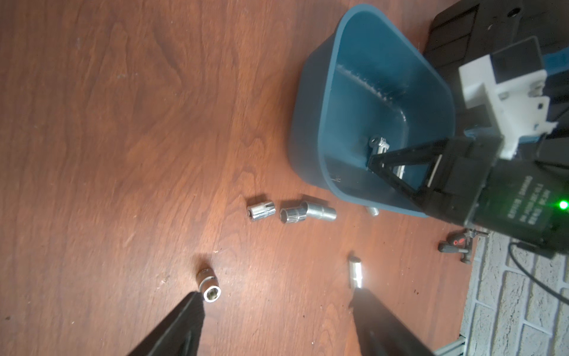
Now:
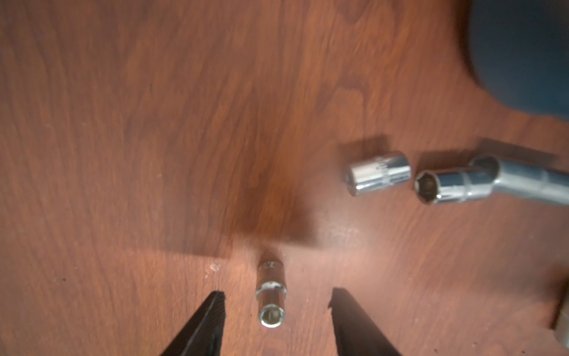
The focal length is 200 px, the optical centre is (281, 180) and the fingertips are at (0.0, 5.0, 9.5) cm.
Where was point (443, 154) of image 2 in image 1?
[289, 201]
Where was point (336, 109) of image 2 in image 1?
[242, 181]
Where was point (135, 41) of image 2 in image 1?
[137, 142]
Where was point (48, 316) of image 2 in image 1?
out of view
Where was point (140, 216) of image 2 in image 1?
[112, 246]
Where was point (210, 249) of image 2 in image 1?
[164, 266]
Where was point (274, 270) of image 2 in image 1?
[209, 272]
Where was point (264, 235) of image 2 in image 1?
[202, 251]
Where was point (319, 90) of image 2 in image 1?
[234, 172]
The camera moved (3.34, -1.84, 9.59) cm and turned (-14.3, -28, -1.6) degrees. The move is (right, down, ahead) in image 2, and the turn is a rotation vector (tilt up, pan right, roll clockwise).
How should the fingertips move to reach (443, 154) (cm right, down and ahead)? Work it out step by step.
Match in image 1: (289, 201)
Lens distortion: small
Corrected for the turn = (289, 201) rotated by (14.3, 28, 1.6) degrees = (399, 151)
Parallax in x = 399 - 443 = -44 px
Pixels from centre = 399 - 281 = 118 px
Depth = (focal length * move right - pixels from centre * move ahead) / parallax = (200 * 3.34 - 118 * 9.59) / (-44) = (668 - 1131.62) / (-44) = -463.62 / (-44) = 10.5 cm
Right of the camera = (x - centre x) * depth / focal length = (443 - 281) * 10.5 / 200 = 8.5 cm
Down from the camera = (y - centre y) * depth / focal length = (154 - 180) * 10.5 / 200 = -1.4 cm
From the fingertips = (right, down, depth) - fingertips = (8.5, -1.4, 10.5) - (0.0, 5.0, 9.5) = (8.5, -6.4, 1.0) cm
If I closed now, would that point be between the fingertips? no
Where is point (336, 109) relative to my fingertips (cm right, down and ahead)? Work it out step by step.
Match in image 1: (242, 181)
Lens distortion: small, but non-square pixels can throw off triangulation
Estimated depth ~ 9.5 cm
Right of the camera ~ 2.6 cm
Down from the camera ~ -3.2 cm
From the fingertips = (right, down, depth) - fingertips = (2.6, -3.2, 9.5) - (0.0, 5.0, 9.5) = (2.6, -8.2, 0.0) cm
If I closed now, would that point be between the fingertips? no
